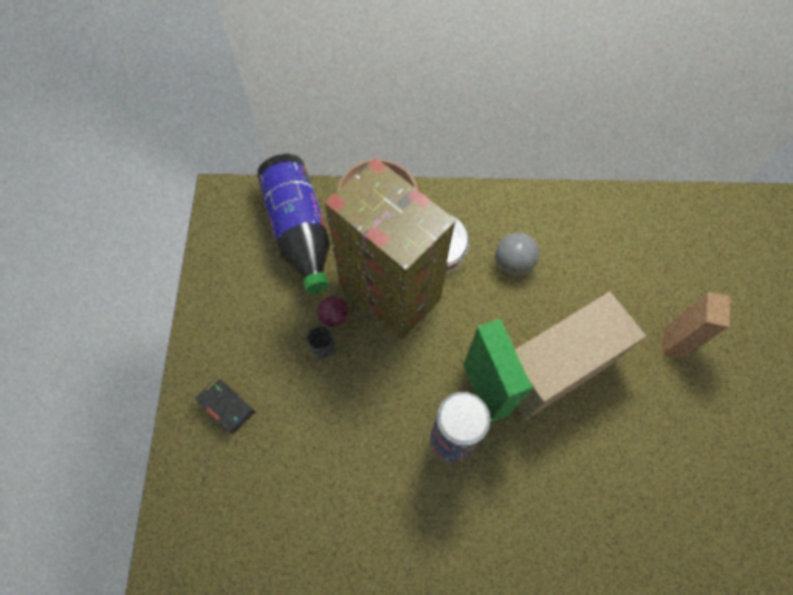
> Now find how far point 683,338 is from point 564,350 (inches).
6.3
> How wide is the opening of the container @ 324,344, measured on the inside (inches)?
1.2
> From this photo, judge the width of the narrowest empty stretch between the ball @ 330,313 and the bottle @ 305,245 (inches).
0.5
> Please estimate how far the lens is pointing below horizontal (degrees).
67
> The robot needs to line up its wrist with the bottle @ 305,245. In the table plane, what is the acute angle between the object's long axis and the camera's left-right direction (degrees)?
71
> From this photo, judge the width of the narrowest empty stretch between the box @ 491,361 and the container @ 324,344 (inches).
6.4
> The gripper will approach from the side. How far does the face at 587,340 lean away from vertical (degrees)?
90
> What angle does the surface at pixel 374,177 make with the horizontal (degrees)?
0
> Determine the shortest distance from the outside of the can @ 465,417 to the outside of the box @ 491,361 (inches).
0.9
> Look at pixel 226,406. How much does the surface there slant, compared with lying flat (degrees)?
0
